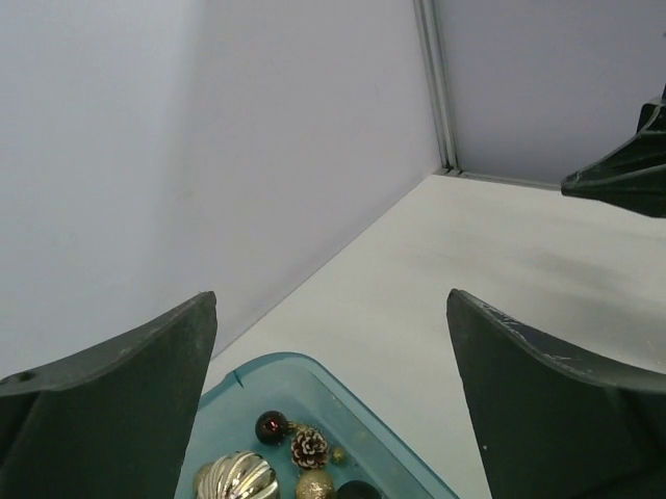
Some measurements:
How far must you still advance to be level with the pinecone? Tell me briefly.
Answer: That'd be 2.7 cm.
How far does the dark red ball at x=273, y=426 sit from the gripper fingertips? Tell me briefly.
Answer: approx 34.9 cm
Would a move to the left bring the gripper in line with the pinecone?
Answer: Yes.
Could you work out how far sideways the hand has to go to line up with the gold ribbed ball at x=237, y=478? Tell me briefly.
Answer: Around 8.8 cm left.
